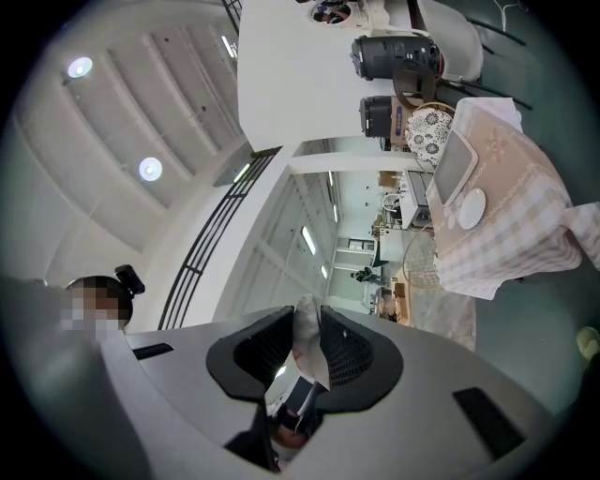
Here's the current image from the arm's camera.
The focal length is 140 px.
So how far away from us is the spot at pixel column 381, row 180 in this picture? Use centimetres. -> 450.5 centimetres
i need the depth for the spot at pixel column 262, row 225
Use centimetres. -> 181.6 centimetres
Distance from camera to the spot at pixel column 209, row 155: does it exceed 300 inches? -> no
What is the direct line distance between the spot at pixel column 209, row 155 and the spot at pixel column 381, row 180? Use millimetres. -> 6250 millimetres
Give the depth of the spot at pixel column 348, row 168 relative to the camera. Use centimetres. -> 202.7 centimetres
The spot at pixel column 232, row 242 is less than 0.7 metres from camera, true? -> no
